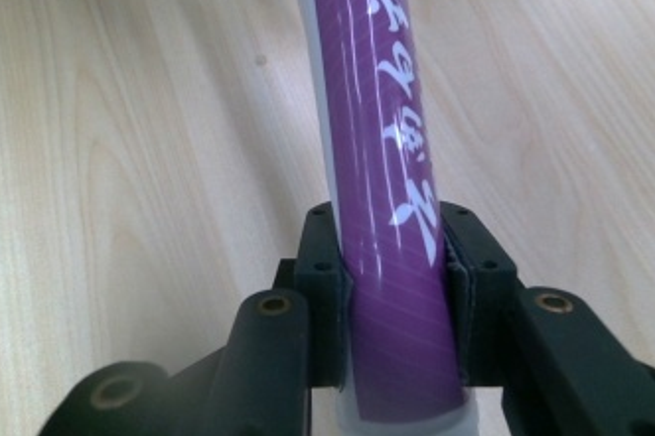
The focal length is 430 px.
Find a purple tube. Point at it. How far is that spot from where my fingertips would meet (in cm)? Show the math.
Where the fingertips would meet: pixel (382, 235), depth ≈ 11.2 cm
Purple tube: pixel (405, 375), depth ≈ 7.9 cm
Forward = object depth - fingertip depth = 7.9 - 11.2 = -3.3 cm
Right of the fingertips ≈ 0.2 cm
Down from the fingertips ≈ 2.4 cm
Total distance = sqrt(forward^2 + right^2 + down^2) = sqrt((-3.3)^2 + 0.2^2 + 2.4^2) = 4.1 cm
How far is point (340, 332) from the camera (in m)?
0.078
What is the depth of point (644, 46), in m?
0.224
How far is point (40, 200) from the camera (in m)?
0.175
